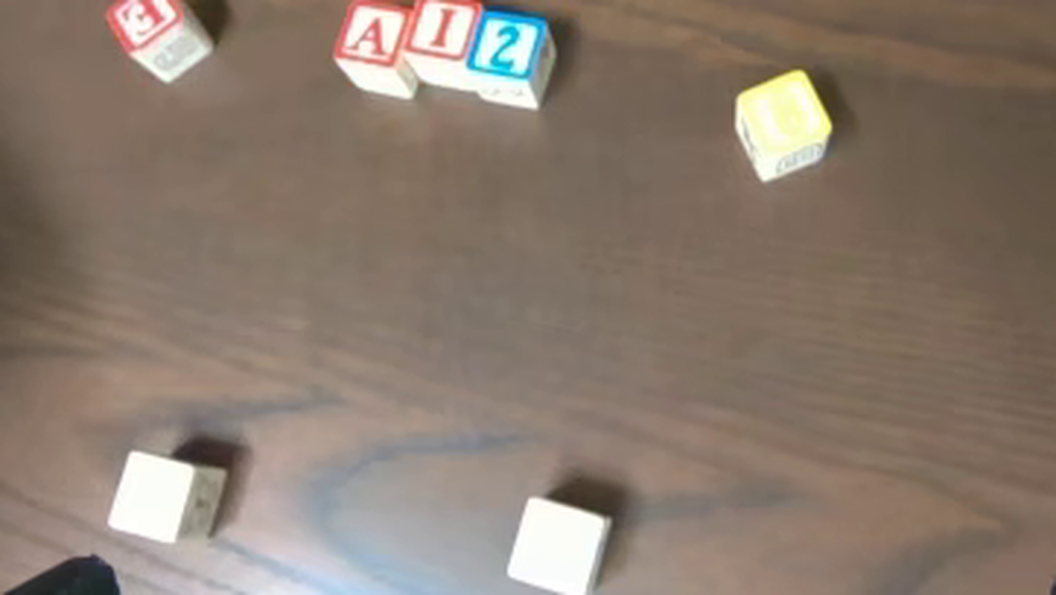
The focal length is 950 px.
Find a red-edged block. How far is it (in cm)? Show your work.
Position in the image: (369, 42)
Opposite edges: (374, 1), (374, 91)
Size in the image = 91 − 1 = 90 px
True size ≈ 4.0 cm
Depth = focal length × true size ÷ size in the image = 950 × 4.0 ÷ 90 = 42.2 cm
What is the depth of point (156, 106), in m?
0.461
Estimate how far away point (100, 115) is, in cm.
46.5
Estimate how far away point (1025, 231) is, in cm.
38.5
